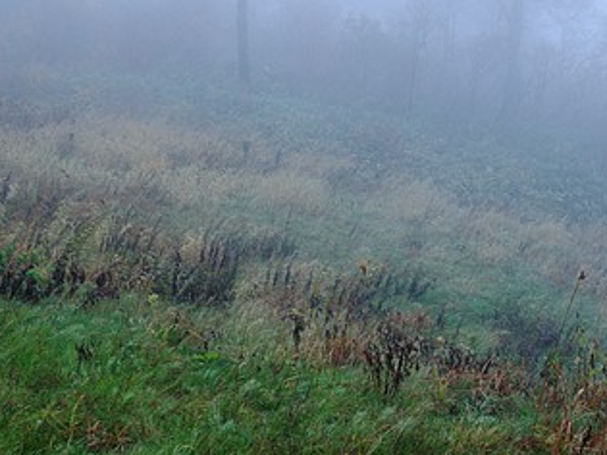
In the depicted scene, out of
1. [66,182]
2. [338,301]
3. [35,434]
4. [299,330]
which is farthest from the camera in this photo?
[66,182]

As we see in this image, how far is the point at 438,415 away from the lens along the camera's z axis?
4376mm

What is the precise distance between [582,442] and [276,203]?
328 inches

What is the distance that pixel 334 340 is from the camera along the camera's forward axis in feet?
17.4

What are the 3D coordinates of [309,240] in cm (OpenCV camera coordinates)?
(4, 15, 1031)

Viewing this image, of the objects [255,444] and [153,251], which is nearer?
[255,444]

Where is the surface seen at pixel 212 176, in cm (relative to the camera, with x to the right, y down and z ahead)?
(-177, -100, 1264)

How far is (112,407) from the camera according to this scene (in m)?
3.53

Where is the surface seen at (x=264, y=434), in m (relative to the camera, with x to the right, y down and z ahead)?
(-0.22, 1.02, 3.54)

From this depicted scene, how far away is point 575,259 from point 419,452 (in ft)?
33.0

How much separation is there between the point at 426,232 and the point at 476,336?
16.7 ft

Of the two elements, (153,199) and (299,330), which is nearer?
(299,330)

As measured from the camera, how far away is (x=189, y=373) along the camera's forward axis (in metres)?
4.26

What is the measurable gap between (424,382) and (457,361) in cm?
82

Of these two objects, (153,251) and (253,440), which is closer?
(253,440)

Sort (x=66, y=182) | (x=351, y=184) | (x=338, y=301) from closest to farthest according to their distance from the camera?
(x=338, y=301), (x=66, y=182), (x=351, y=184)

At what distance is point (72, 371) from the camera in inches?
152

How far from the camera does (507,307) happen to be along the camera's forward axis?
9024 mm

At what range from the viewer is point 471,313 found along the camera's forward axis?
8.70 meters

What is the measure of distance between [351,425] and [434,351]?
2332mm

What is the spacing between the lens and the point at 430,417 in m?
4.22

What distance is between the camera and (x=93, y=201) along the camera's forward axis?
9.28 m

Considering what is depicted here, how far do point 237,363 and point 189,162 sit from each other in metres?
9.80
